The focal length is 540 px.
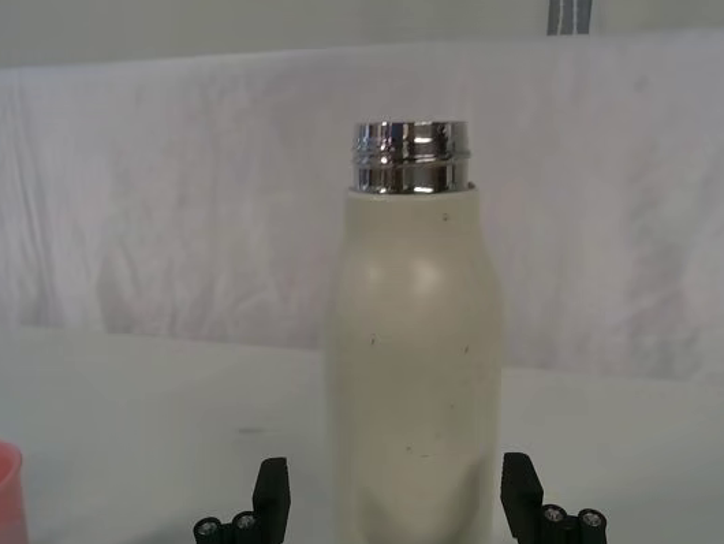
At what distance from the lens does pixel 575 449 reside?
37.1 centimetres

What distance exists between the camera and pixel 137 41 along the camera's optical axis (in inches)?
34.40

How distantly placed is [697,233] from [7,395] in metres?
0.659

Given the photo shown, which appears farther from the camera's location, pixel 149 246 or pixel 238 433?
pixel 149 246

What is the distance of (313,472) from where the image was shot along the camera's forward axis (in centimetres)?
36.2

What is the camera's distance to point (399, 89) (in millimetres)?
543

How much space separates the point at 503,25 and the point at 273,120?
1.144ft

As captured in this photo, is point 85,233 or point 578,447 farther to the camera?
point 85,233

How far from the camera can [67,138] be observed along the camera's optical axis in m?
0.662

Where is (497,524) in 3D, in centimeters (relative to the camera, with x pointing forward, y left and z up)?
(30.4, -7.9, -14.7)

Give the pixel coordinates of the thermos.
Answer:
[414, 399]

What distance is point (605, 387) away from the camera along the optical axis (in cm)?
45.9

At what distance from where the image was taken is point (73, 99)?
0.649 metres

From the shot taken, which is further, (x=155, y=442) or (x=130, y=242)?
(x=130, y=242)

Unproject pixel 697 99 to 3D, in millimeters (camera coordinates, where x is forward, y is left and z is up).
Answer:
(474, -298, 153)

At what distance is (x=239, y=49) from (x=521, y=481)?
2.707ft

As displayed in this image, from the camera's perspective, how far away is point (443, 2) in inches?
29.08

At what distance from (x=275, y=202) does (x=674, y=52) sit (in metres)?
0.412
